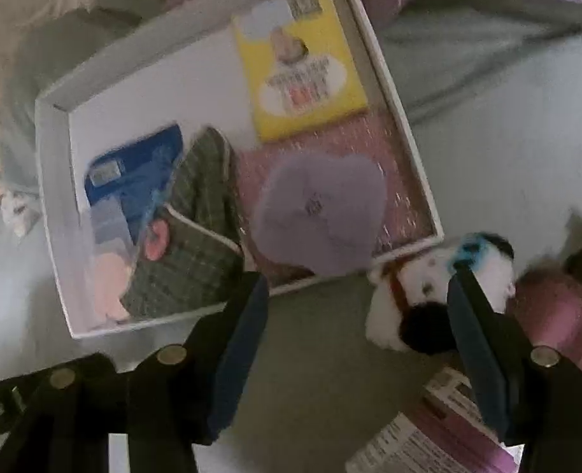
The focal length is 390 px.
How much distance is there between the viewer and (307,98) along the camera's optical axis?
21.8cm

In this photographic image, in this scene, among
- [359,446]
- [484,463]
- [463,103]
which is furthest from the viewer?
[463,103]

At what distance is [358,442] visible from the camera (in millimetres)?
174

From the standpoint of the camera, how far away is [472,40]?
223mm

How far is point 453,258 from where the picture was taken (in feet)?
0.492

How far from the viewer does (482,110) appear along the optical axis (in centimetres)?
24.3

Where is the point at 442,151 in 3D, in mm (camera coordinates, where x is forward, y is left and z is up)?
(240, -99, 55)

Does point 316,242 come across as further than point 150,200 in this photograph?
No

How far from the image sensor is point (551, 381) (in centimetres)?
6.3

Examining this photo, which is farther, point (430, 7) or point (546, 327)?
point (430, 7)

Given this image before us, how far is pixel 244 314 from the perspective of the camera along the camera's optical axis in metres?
0.102

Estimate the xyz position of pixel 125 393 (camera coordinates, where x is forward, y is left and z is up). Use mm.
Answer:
(79, 38, -36)

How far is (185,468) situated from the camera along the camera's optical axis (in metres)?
0.056

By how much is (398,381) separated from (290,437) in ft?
0.212

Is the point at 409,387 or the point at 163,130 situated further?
the point at 163,130

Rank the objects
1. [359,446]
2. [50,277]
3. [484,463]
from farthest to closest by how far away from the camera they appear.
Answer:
1. [50,277]
2. [359,446]
3. [484,463]

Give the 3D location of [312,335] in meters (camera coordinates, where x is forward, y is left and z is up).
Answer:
(0.214, -0.011, -0.056)

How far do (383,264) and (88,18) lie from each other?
0.455 metres

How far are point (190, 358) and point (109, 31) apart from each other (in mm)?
375

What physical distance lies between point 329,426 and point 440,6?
0.262 metres

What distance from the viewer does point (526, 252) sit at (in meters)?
0.186

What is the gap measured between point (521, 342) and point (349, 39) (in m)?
0.202

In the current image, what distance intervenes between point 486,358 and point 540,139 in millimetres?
202
